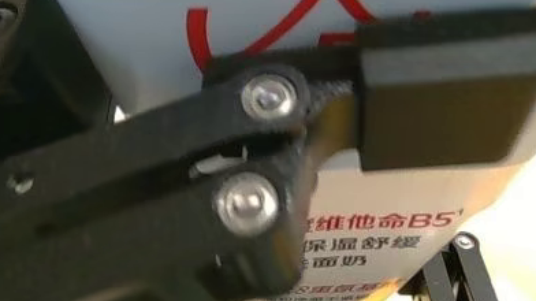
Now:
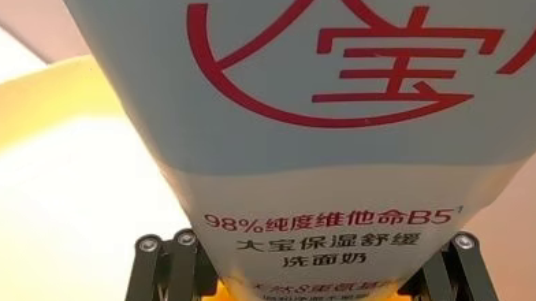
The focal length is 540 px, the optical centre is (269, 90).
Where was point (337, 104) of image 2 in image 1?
moved
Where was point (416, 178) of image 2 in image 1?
moved
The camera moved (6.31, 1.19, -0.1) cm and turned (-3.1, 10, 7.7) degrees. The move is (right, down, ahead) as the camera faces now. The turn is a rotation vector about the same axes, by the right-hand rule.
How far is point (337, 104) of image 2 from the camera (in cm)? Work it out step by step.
Same point in image 1: it moved, so can't triangulate
Depth by eye: about 7.1 cm
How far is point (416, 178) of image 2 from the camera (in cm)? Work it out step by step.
Same point in image 1: it moved, so can't triangulate
Depth by eye: about 8.5 cm
